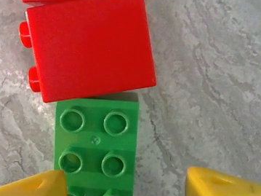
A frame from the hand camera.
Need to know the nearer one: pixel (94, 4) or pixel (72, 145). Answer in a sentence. Out of pixel (94, 4) and pixel (72, 145), closest to the camera is pixel (94, 4).
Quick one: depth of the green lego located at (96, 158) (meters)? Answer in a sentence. The camera is separated from the green lego located at (96, 158) by 0.112 m.
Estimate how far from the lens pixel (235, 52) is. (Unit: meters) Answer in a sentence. The distance between the lens and pixel (235, 52) is 0.122 m.
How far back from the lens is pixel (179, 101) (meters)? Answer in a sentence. The camera is separated from pixel (179, 101) by 0.126 m.
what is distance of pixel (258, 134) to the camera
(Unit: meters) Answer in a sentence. By my estimate, pixel (258, 134) is 0.129 m from the camera.
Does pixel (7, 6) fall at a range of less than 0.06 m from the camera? No.
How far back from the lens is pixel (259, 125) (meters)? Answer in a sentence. The distance from the camera to pixel (259, 125) is 0.128 m.
